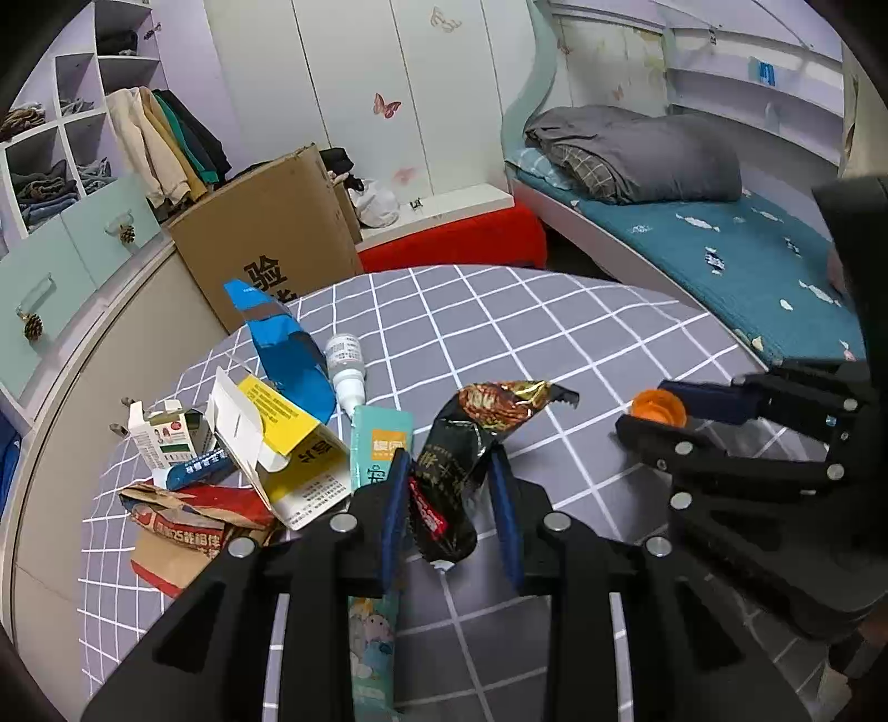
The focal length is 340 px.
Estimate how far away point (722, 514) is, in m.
0.069
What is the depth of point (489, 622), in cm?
11.0
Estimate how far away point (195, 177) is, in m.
0.745
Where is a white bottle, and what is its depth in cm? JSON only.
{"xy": [344, 361], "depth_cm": 20.6}
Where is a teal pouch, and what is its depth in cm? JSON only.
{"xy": [377, 444], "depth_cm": 15.6}
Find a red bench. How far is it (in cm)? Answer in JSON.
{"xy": [455, 244], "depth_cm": 131.7}
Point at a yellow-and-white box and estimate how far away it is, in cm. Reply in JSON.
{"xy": [283, 438], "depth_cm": 12.8}
